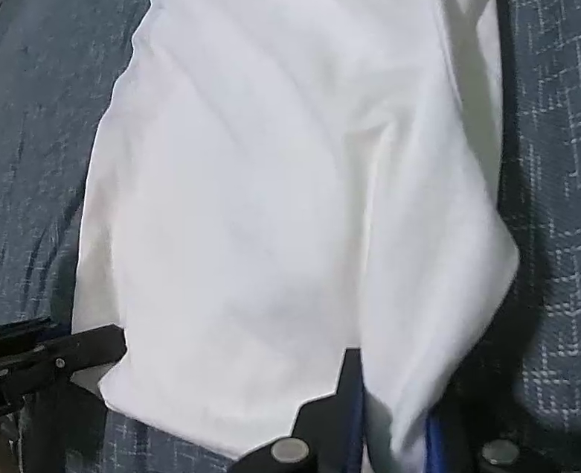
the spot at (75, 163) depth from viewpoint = 0.318 m.
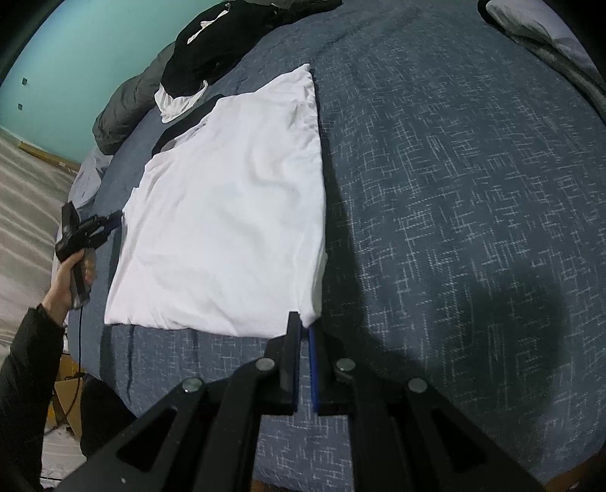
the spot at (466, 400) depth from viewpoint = 0.085 m.
